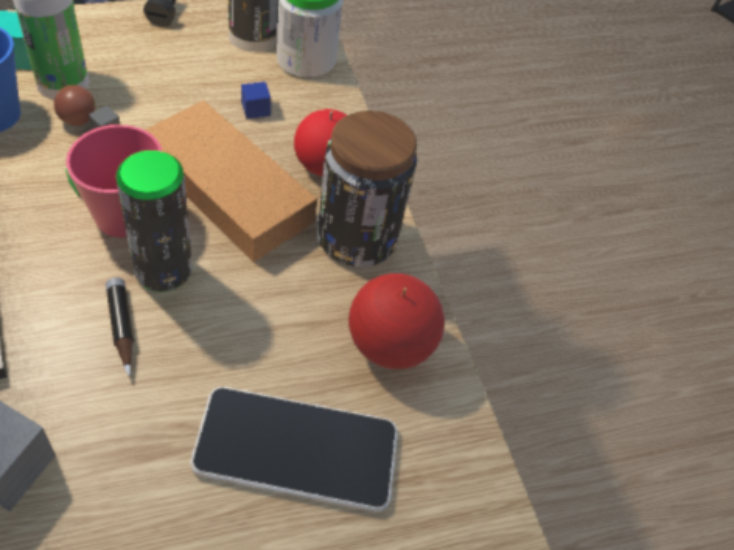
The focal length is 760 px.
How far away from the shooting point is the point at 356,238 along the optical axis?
67.9 centimetres

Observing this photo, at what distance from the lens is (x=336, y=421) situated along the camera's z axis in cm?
61.7

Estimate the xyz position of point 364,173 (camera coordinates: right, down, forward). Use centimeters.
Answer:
(-0.2, -8.3, 61.6)

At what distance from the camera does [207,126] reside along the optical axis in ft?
2.48

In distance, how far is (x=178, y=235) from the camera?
62.2 cm

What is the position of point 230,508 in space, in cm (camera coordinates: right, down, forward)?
(-10.2, 17.3, 57.4)

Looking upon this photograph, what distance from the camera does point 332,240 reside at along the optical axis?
696 mm

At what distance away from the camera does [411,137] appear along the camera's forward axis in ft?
2.09

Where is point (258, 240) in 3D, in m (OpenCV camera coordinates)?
(-0.099, -0.032, 0.686)

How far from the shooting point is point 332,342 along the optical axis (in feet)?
2.19

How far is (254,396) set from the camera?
620mm

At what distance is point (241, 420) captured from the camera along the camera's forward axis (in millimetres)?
607
